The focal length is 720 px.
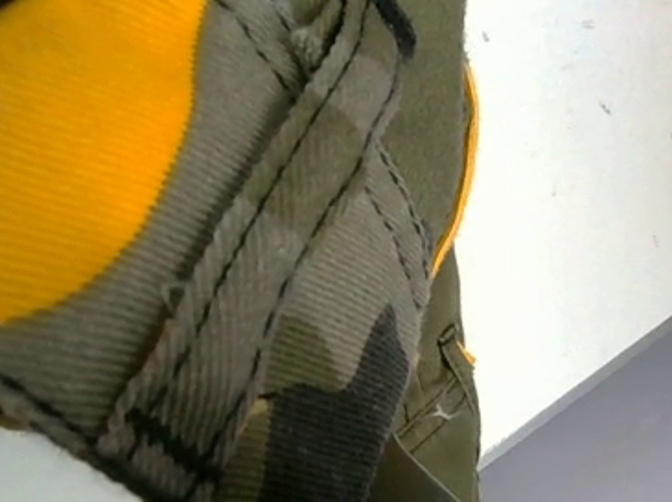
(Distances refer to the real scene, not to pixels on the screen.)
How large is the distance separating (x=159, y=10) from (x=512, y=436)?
0.32m

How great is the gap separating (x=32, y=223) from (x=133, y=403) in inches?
0.66

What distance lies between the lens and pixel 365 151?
0.09 metres

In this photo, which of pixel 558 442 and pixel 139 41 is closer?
pixel 139 41

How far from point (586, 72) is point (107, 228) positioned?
0.874 feet

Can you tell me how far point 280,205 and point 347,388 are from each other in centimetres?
2.0

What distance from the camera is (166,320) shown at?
0.06 meters

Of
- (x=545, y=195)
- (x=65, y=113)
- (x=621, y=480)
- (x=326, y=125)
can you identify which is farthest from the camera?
(x=621, y=480)

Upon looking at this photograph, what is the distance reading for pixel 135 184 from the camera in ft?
0.21

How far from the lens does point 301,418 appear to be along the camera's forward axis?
70mm

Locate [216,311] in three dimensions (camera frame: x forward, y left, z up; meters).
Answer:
(0.067, 0.011, -0.006)

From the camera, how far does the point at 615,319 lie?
0.34 metres

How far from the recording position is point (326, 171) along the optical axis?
81 mm

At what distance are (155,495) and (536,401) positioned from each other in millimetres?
302

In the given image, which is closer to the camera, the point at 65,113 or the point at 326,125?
the point at 65,113

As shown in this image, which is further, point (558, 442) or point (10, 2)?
point (558, 442)

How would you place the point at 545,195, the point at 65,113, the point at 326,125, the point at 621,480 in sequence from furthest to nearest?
the point at 621,480
the point at 545,195
the point at 326,125
the point at 65,113

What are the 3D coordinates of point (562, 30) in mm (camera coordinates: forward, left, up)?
(278, -86, 83)

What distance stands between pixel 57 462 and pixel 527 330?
198mm

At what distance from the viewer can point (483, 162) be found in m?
0.28

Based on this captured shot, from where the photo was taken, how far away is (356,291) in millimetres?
80

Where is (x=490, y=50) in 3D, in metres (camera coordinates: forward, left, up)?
(0.267, -0.056, 0.072)

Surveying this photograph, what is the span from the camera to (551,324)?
324mm
